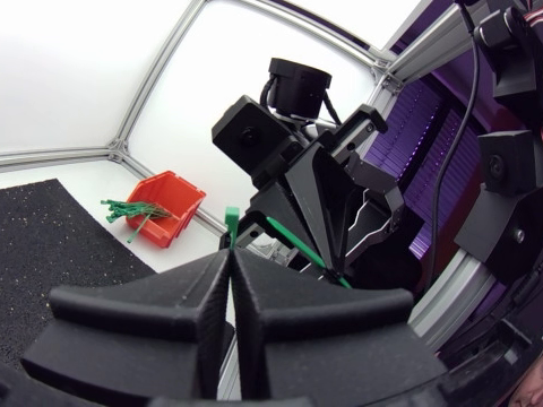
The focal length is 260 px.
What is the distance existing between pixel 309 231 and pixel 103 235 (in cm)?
51.6

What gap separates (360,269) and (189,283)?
1448 mm

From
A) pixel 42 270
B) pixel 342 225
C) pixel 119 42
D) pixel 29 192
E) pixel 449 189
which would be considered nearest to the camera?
pixel 342 225

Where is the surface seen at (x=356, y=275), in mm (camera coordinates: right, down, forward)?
(493, 408, 1368)

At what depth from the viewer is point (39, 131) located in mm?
465

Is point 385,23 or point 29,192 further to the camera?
point 385,23

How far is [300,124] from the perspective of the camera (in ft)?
0.840

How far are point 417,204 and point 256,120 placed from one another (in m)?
2.732

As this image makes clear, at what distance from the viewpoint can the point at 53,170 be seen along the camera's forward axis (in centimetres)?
52.6

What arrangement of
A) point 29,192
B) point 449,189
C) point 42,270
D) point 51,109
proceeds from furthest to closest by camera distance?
point 449,189 > point 51,109 > point 29,192 > point 42,270

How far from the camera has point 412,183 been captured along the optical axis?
236.8cm

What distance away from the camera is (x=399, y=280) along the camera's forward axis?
4.266ft

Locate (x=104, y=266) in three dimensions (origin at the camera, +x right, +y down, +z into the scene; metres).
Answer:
(-0.318, 0.130, 0.413)

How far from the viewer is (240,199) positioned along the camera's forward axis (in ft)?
2.808

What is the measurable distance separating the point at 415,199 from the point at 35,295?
286.5 cm

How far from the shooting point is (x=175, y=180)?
735 mm

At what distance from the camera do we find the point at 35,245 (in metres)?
0.314

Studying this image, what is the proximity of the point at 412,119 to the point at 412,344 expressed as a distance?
2.879m

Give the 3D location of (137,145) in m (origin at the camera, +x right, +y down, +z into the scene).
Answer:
(-0.501, -0.218, 0.853)

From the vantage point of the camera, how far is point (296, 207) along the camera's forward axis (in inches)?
6.35

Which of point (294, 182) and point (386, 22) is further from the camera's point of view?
point (386, 22)

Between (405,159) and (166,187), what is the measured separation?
248.0cm
